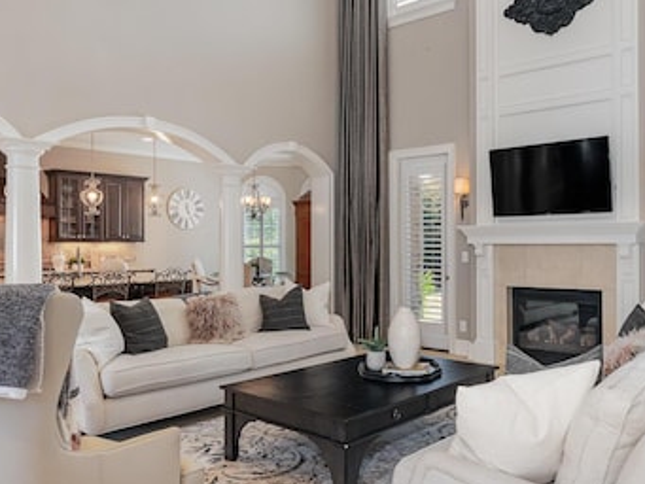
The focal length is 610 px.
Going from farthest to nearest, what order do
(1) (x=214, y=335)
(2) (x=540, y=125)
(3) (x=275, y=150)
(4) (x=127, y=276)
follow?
1. (4) (x=127, y=276)
2. (3) (x=275, y=150)
3. (2) (x=540, y=125)
4. (1) (x=214, y=335)

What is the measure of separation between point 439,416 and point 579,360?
1.84 m

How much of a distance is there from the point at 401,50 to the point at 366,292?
121 inches

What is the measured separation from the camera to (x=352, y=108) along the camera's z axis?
26.2ft

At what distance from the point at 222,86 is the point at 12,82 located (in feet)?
7.25

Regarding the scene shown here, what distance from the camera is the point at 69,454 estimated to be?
6.46ft

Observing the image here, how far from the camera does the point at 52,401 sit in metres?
1.89

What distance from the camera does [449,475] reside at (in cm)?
191

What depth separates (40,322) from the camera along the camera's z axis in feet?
5.85

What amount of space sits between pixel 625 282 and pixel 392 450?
122 inches

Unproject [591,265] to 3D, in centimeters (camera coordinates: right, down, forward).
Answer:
(262, 23, 580)

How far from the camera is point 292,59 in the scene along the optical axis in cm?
771

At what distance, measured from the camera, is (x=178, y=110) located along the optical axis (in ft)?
21.6

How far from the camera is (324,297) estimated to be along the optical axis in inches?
239

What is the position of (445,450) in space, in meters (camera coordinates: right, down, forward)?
(0.44, 0.73, 2.13)

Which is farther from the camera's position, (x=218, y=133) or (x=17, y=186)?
(x=218, y=133)

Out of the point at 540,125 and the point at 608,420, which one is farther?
the point at 540,125

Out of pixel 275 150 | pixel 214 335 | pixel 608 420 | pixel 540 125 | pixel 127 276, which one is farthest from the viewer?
pixel 127 276

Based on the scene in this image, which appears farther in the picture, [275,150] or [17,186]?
[275,150]

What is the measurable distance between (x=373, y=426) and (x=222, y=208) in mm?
4341

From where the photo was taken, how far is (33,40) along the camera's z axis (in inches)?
218

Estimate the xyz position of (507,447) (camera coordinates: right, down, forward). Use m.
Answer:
(0.59, 0.64, 1.90)

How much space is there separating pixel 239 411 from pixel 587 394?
91.2 inches
